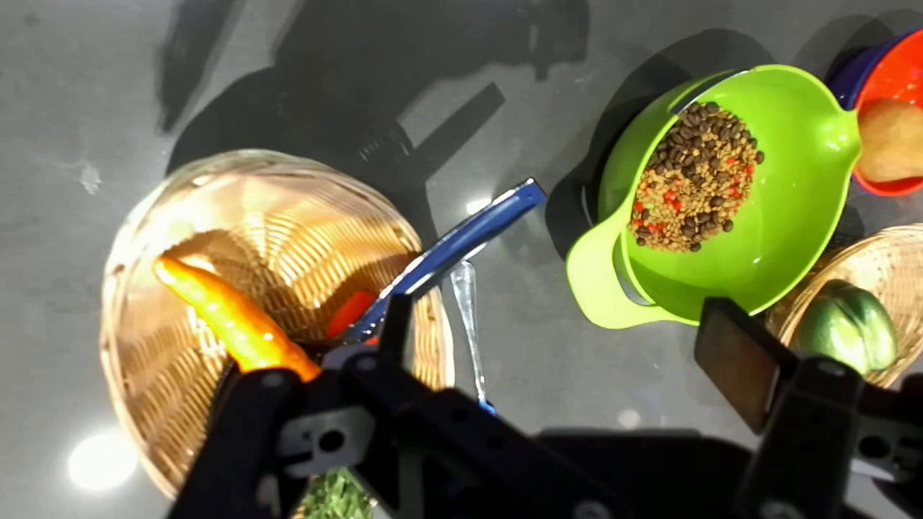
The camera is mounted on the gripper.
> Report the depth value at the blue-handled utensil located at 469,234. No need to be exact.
~10 inches
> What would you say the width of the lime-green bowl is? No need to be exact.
~7 inches
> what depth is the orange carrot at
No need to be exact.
~10 inches
